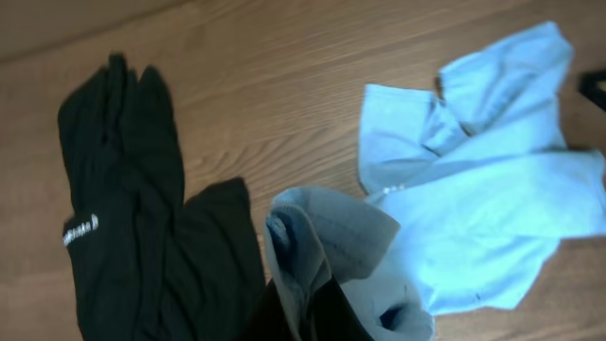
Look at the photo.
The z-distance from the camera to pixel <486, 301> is 34.2 cm.
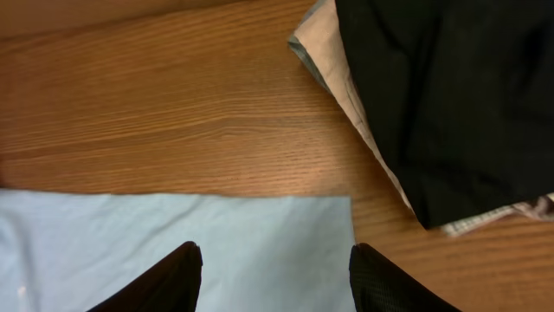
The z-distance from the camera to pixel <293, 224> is 29.2 cm.
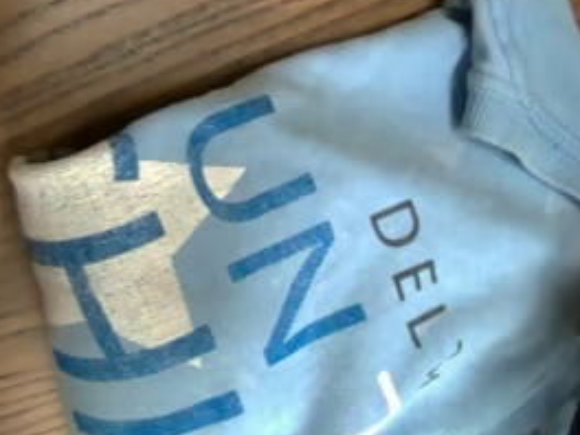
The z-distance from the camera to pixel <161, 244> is 18.9 cm.
